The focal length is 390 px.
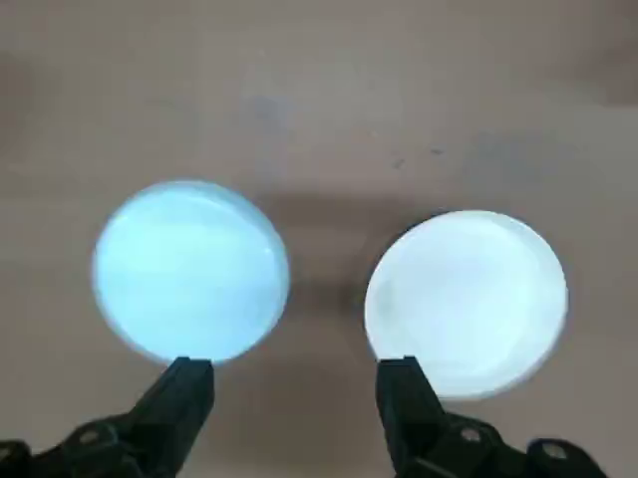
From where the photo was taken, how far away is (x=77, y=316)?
1.276ft

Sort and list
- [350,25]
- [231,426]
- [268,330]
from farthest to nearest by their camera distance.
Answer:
1. [231,426]
2. [268,330]
3. [350,25]

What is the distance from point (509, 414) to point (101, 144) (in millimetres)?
492

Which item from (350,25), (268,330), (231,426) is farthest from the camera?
(231,426)

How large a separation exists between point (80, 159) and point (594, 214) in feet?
1.581

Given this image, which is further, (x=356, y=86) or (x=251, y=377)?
(x=251, y=377)

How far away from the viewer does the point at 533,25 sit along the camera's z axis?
0.322 metres

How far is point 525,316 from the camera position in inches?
14.60

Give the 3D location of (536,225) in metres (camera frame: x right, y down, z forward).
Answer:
(0.203, -0.017, 0.363)

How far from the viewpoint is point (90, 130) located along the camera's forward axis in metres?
0.346

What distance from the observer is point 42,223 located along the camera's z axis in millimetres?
367

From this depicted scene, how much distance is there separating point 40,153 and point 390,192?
32.4 centimetres

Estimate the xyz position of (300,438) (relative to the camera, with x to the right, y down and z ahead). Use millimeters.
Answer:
(-24, 215, 421)

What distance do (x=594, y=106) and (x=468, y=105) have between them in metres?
0.112

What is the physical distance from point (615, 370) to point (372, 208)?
31.0 cm

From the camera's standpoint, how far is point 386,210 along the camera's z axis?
36.0 cm

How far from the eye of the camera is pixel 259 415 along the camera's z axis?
0.415 meters

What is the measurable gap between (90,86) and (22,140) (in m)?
0.083

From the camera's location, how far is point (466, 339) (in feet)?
1.250

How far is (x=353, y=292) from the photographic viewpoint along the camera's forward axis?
1.247 ft

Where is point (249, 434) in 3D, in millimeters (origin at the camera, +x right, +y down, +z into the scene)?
(-79, 210, 421)

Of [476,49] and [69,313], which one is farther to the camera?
[69,313]
